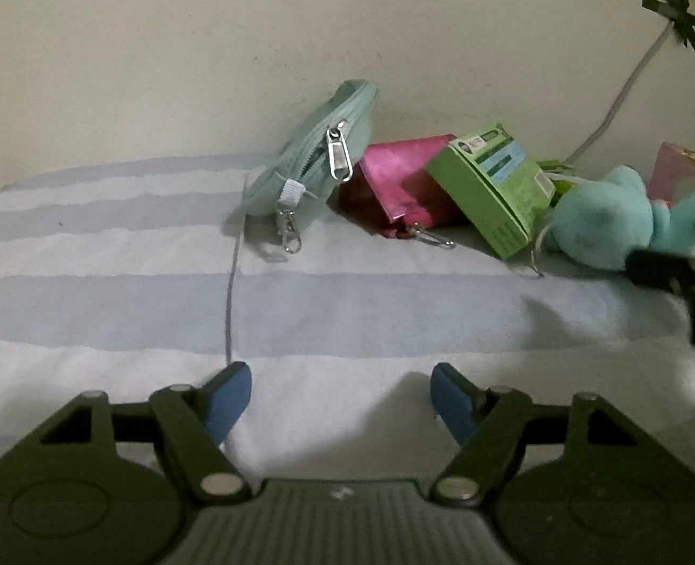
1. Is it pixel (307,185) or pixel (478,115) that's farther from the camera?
pixel (478,115)
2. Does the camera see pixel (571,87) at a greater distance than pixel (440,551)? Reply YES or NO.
YES
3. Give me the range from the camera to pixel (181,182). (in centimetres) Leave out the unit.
33.9
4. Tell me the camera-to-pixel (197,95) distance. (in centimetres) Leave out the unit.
36.6
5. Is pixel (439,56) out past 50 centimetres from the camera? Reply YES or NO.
NO
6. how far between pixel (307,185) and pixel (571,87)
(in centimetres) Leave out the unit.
37.9
